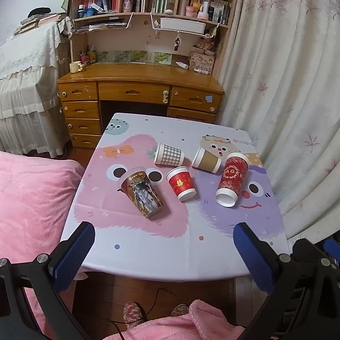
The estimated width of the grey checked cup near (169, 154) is 7 centimeters.
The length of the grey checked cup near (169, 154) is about 11 centimeters.
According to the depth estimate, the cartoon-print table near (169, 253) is 43 centimeters from the camera.
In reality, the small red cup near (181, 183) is 7 centimeters wide.
